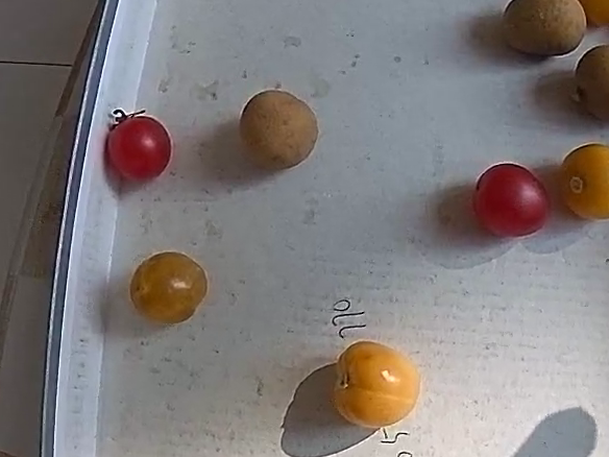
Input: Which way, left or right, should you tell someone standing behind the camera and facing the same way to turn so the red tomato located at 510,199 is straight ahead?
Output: Right.
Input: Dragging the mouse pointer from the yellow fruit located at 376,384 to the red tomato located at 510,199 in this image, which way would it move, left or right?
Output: Right.
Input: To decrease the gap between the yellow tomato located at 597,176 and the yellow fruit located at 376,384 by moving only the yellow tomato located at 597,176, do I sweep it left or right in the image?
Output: Left.
